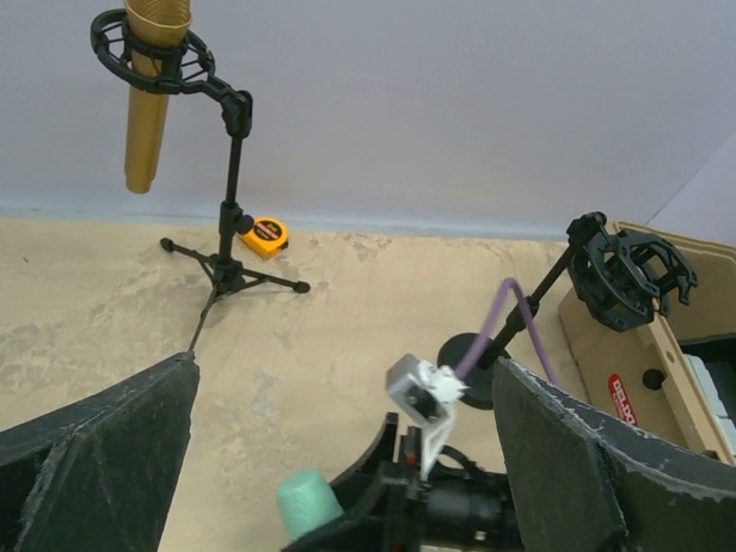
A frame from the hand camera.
Q1. Tell me which of the point at x=477, y=160 and the point at x=25, y=472 sits nearer to the lens.
A1. point at x=25, y=472

Q2. please estimate depth for the point at x=304, y=336
Measure in mm. Digits only.
A2. 639

Q3. How far from the camera would you say the point at x=596, y=491 is in mm? Digits only.
A3. 79

Q4. How far apart are the point at x=304, y=336 and the point at x=28, y=151 in real space, point to point in mm? Digits only.
A4. 397

